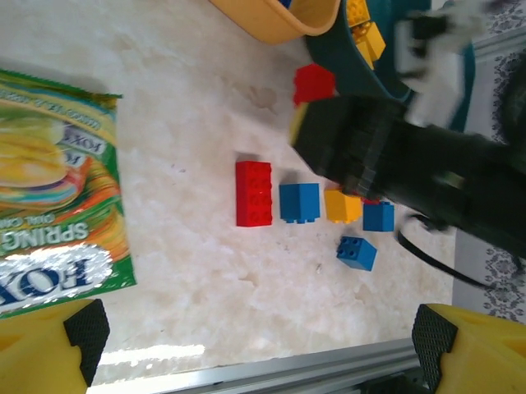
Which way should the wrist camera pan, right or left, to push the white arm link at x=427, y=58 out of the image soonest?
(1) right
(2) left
2
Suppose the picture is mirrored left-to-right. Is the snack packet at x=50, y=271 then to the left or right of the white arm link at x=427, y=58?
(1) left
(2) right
2
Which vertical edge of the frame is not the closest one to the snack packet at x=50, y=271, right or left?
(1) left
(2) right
2
